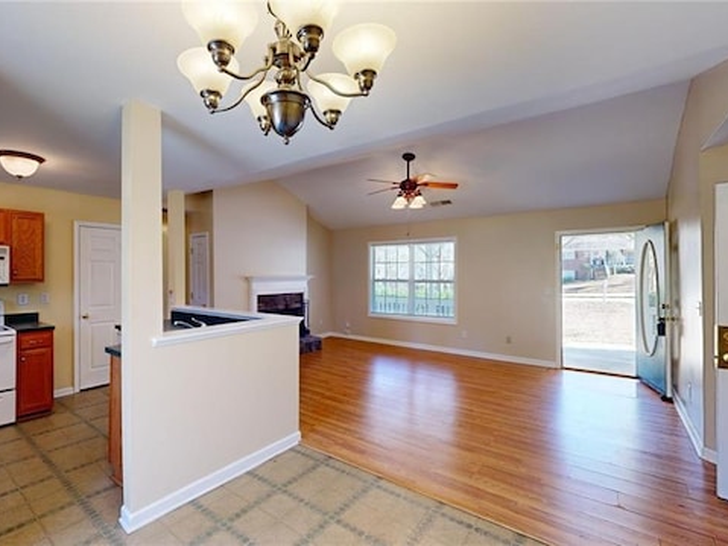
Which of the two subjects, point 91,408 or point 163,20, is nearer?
point 163,20

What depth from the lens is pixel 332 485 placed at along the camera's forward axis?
8.25 ft

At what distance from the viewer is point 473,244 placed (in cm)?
684

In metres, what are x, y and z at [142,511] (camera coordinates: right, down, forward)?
(-1.26, 1.34, 2.02)

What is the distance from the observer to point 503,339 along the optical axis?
6.53 metres

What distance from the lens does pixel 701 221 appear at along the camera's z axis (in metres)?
3.19

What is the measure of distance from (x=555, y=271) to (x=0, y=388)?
22.6 ft

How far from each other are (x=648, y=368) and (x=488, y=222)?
9.57 ft

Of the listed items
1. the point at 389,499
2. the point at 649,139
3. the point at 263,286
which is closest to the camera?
the point at 389,499

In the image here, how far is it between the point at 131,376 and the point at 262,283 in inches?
170

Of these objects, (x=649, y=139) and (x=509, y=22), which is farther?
(x=649, y=139)

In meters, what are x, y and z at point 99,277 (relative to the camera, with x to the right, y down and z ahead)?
(-3.21, 0.06, 4.28)

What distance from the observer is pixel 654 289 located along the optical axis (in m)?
4.97

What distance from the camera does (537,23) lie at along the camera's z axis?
5.42 feet

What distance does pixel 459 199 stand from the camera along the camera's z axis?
630cm

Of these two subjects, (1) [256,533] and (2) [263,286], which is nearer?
(1) [256,533]

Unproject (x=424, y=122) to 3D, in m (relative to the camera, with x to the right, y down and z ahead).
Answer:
(0.35, -0.91, 2.36)

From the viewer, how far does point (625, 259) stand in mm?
8411

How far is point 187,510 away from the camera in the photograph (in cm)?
217

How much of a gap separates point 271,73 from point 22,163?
230 cm

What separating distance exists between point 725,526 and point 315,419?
280 centimetres

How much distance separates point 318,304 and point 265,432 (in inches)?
211

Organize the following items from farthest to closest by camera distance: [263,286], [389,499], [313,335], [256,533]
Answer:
[313,335]
[263,286]
[389,499]
[256,533]
